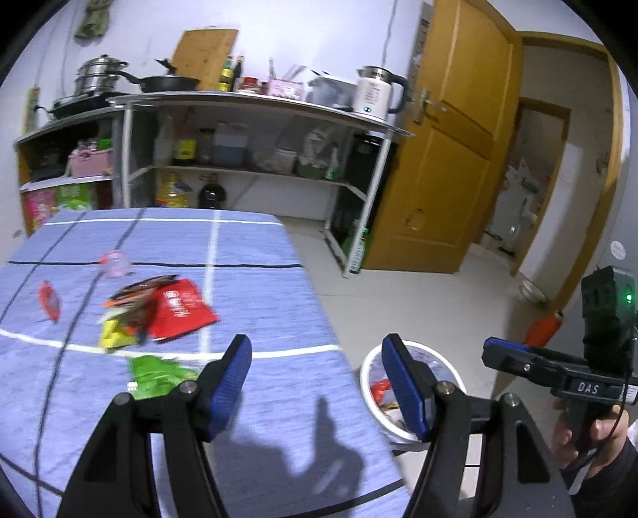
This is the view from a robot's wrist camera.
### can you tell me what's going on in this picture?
a pair of black grippers with blue pads is held over a cloth-covered table with some wrappers on it, with a waste bin, kitchen shelves and an open door behind.

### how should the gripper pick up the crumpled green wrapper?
come down from above and pinch a raised fold gently, since it's thin and light.

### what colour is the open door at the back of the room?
it's a yellowish-brown wood colour.

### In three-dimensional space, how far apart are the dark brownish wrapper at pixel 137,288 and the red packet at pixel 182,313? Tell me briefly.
About 6.2 centimeters, straight-line.

